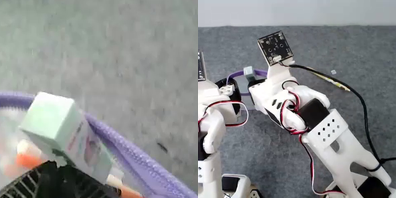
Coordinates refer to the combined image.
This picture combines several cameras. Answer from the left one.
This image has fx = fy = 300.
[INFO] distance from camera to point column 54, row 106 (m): 0.123
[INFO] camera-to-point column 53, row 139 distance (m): 0.117
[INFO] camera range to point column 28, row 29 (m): 0.443
